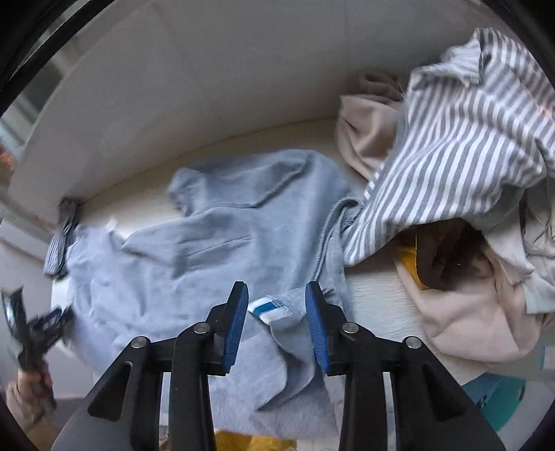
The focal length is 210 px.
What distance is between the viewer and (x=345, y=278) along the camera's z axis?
0.21 metres

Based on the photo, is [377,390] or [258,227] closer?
[377,390]

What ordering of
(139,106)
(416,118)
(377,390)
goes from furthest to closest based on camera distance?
1. (139,106)
2. (416,118)
3. (377,390)

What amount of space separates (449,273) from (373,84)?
0.24 meters

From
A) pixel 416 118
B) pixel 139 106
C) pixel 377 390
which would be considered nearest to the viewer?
pixel 377 390

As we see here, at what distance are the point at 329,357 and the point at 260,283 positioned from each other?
0.16m

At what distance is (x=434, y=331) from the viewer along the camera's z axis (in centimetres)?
15.5

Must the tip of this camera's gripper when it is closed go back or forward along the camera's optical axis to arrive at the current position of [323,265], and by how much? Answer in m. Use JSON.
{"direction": "forward", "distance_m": 0.087}

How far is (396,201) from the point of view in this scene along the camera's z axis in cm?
15.4

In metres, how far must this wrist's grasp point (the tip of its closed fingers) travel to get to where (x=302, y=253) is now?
0.09

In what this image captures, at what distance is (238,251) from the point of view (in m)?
0.24

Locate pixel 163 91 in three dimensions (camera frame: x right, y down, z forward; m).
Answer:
(-0.159, -0.198, 0.217)

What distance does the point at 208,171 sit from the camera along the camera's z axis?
0.953ft

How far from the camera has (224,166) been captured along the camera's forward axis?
11.39 inches

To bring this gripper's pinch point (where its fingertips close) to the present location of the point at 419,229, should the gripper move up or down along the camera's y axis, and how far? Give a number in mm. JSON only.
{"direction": "up", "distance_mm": 40}

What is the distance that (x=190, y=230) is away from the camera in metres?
0.25

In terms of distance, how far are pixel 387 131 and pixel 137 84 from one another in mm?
326

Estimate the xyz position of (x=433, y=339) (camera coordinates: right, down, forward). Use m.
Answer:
(0.161, 0.109, 0.157)

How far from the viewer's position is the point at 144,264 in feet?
0.85

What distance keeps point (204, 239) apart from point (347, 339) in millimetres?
216

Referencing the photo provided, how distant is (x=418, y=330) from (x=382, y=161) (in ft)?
0.65

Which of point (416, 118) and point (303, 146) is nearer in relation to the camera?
point (416, 118)

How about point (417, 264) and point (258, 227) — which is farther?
point (258, 227)

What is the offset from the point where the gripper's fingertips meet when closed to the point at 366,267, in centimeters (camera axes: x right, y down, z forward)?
(9.3, -0.1, 8.2)

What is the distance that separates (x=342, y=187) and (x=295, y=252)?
0.319 ft

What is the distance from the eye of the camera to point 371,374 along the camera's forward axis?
51 mm

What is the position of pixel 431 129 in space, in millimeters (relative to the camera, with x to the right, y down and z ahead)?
(140, -95, 140)
